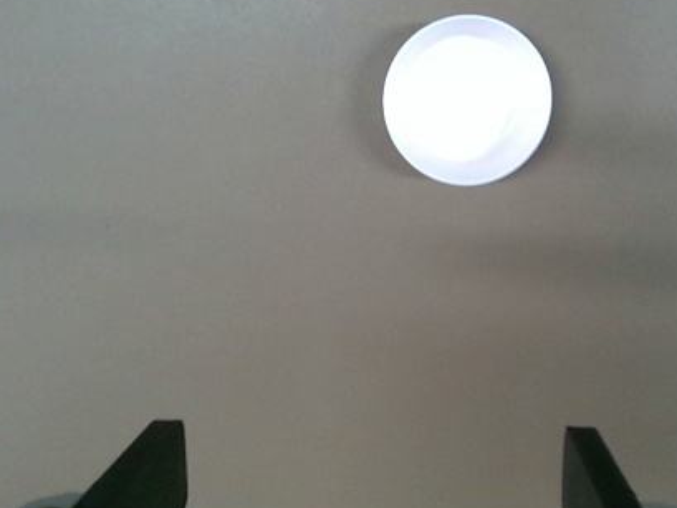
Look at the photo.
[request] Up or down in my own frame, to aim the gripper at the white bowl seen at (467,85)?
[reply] up
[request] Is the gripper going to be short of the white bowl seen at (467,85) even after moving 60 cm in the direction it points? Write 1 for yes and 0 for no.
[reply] 0
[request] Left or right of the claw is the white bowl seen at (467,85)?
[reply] right
